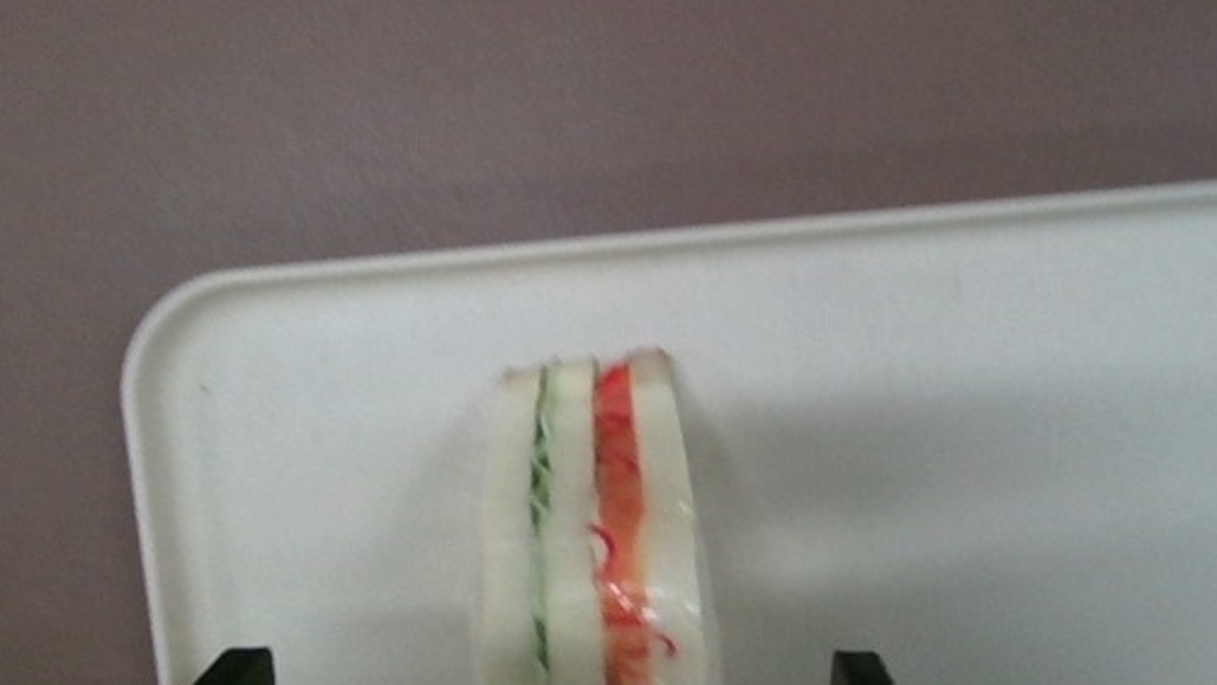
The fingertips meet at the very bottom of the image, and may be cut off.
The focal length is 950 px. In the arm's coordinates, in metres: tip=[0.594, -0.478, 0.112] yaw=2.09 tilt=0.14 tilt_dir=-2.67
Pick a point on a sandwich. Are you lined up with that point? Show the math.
Sandwich: pixel (589, 620)
Where the gripper would land: (567, 626)
Gap right in the image: about 0.004 m
Gap up in the image: about 0.001 m
Image right, in the arm's axes = (cos(yaw), sin(yaw)) = (cos(2.09), sin(2.09)) = (-0.496, 0.868)
Image up, in the arm's axes = (-sin(yaw), cos(yaw)) = (-0.868, -0.496)
Move = gap right * image right + gap up * image up = 0.004 * (-0.496, 0.868) + 0.001 * (-0.868, -0.496) = (-0.003, 0.003) m
Goal = tip + move = (0.594, -0.478) + (-0.003, 0.003) = (0.591, -0.475) m
Distance to move = sqrt((-0.003)^2 + 0.003^2) = 0.004 m
Lined up (within 0.02 m)? 0.004 < 0.02, so yes
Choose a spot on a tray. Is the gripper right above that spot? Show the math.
Tray: pixel (1062, 448)
Where the gripper would land: (567, 626)
Gap right in the image: about 0.137 m
Gap up in the image: about 0.023 m
Image right, in the arm's axes = (cos(yaw), sin(yaw)) = (cos(2.09), sin(2.09)) = (-0.496, 0.868)
Image up, in the arm's axes = (-sin(yaw), cos(yaw)) = (-0.868, -0.496)
Move = gap right * image right + gap up * image up = 0.137 * (-0.496, 0.868) + 0.023 * (-0.868, -0.496) = (-0.088, 0.108) m
Goal = tip + move = (0.594, -0.478) + (-0.088, 0.108) = (0.506, -0.370) m
Distance to move = sqrt((-0.088)^2 + 0.108^2) = 0.139 m
Lined up (within 0.02 m)? 0.139 >= 0.02, so no
